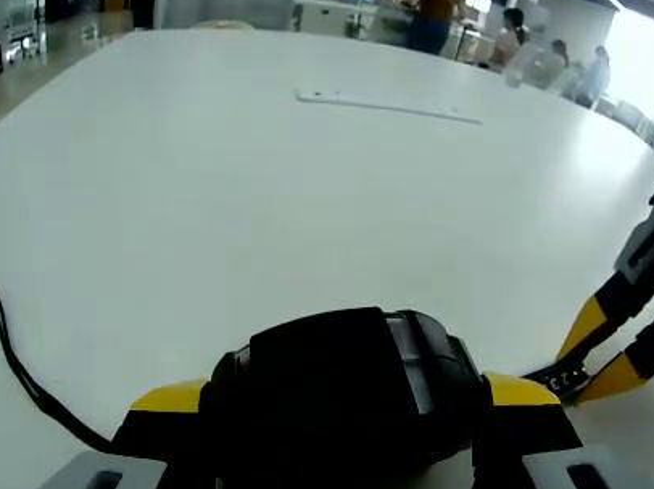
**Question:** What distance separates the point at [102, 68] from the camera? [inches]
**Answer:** 17.8 in.

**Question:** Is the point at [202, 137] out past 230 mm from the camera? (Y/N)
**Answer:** Y.

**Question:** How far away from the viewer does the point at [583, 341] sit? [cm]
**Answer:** 15.7 cm.

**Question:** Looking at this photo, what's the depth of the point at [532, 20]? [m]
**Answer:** 3.182 m.

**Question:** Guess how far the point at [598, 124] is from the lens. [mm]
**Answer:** 885 mm.

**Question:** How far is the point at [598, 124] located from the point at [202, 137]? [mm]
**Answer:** 1275 mm.

